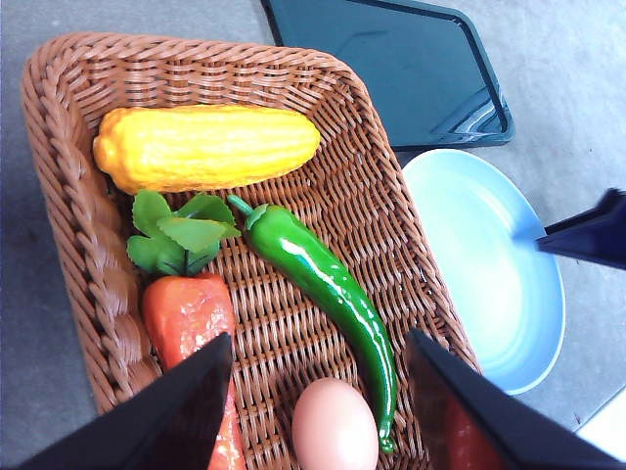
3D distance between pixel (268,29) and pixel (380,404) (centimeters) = 29.2
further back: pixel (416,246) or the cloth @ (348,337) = Not in frame.
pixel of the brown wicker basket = (62,195)
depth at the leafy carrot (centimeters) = 20.4
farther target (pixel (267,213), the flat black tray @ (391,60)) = flat black tray @ (391,60)
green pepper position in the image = (323,284)
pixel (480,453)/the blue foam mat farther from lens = Not in view.
